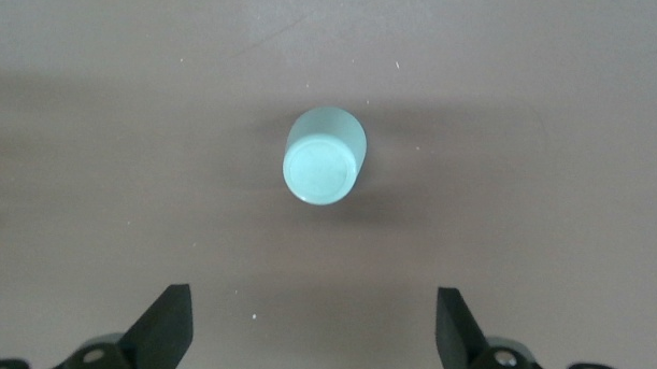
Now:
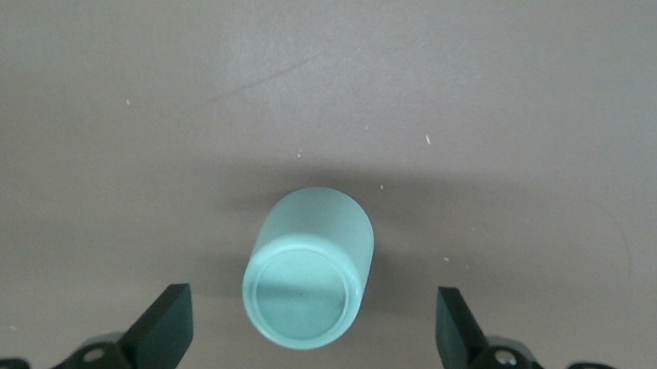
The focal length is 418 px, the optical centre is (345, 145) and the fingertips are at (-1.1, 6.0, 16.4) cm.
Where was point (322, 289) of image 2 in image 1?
[331, 166]
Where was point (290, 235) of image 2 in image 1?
[308, 135]
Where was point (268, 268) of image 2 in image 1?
[297, 157]
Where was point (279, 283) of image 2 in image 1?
[304, 165]
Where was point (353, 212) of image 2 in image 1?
[349, 119]
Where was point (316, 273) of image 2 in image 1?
[327, 157]
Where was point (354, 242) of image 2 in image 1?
[351, 137]
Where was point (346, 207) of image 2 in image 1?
[344, 116]
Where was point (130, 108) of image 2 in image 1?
[183, 63]
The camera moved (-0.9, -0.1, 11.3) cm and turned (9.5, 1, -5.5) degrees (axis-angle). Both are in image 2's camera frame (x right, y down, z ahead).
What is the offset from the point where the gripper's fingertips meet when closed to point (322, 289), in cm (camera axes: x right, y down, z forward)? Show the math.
Same point in image 1: (331, 166)
Lens distortion: small
Corrected for the turn = (331, 166) rotated by (-9.5, -1, 5.5) degrees = (318, 235)
Parallax in y = 235 - 289 = -54 px
Pixels from centre = 235 - 145 = 90 px
Depth = (focal length * move down - pixels from centre * move ahead) / parallax = (418 * (-0.1) - 90 * 11.3) / (-54) = (-41.8 - 1017) / (-54) = -1058.8 / (-54) = 19.6 cm
Right of the camera = (x - centre x) * depth / focal length = (322 - 345) * 19.6 / 418 = -1.1 cm
Down from the camera = (y - centre y) * depth / focal length = (289 - 145) * 19.6 / 418 = 6.8 cm
Offset = (right, down, depth) - fingertips = (-1.1, 6.8, 19.6) - (-1.1, 6.0, 16.4) = (0.0, 0.8, 3.2) cm
Between the fingers? no
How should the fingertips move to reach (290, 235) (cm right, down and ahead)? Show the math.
Same point in image 1: (308, 135)
Lens distortion: small
Corrected for the turn = (308, 135) rotated by (-9.5, -1, 5.5) degrees = (298, 201)
Parallax in y = 201 - 235 = -34 px
Pixels from centre = 201 - 145 = 56 px
Depth = (focal length * move down - pixels from centre * move ahead) / parallax = (418 * (-0.1) - 56 * 11.3) / (-34) = (-41.8 - 632.8) / (-34) = -674.6 / (-34) = 19.8 cm
Right of the camera = (x - centre x) * depth / focal length = (290 - 345) * 19.8 / 418 = -2.6 cm
Down from the camera = (y - centre y) * depth / focal length = (235 - 145) * 19.8 / 418 = 4.3 cm
Offset = (right, down, depth) - fingertips = (-2.6, 4.3, 19.8) - (-1.1, 6.0, 16.4) = (-1.5, -1.7, 3.4) cm
Between the fingers? no
